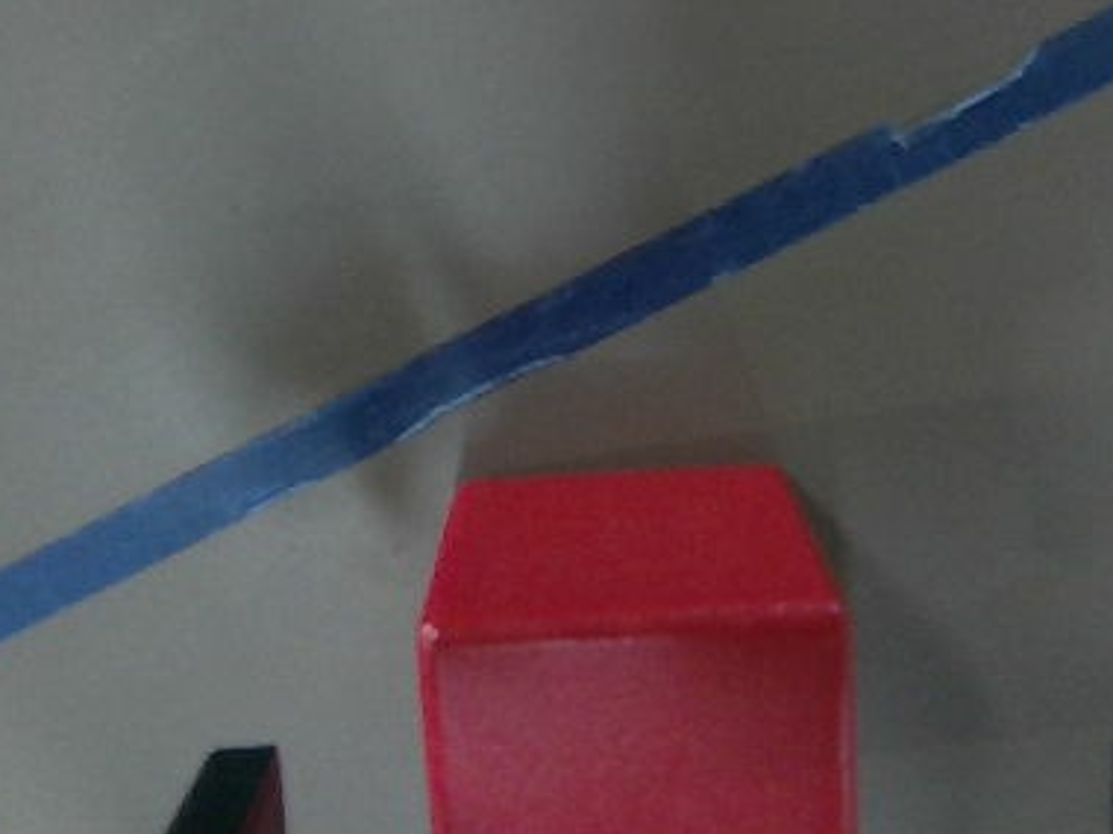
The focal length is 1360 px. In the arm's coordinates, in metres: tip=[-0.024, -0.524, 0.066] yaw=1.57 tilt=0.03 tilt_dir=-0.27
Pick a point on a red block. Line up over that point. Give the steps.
Red block: at (638, 629)
Where the gripper would land: (689, 769)
Error right in the image ≈ -0.006 m
Error up in the image ≈ 0.019 m
Image right, in the arm's axes = (cos(yaw), sin(yaw)) = (cos(1.57), sin(1.57)) = (0.001, 1.000)
Image up, in the arm's axes = (-sin(yaw), cos(yaw)) = (-1.000, 0.001)
Move = error right × image right + error up × image up = -0.006 × (0.001, 1.000) + 0.019 × (-1.000, 0.001) = (-0.019, -0.006) m
Target = tip + move = (-0.024, -0.524) + (-0.019, -0.006) = (-0.043, -0.530) m
Length of the move = √((-0.019)² + (-0.006)²) = 0.01992 m
Lined up before moving (within 0.02 m)? 0.01992 < 0.02, so yes
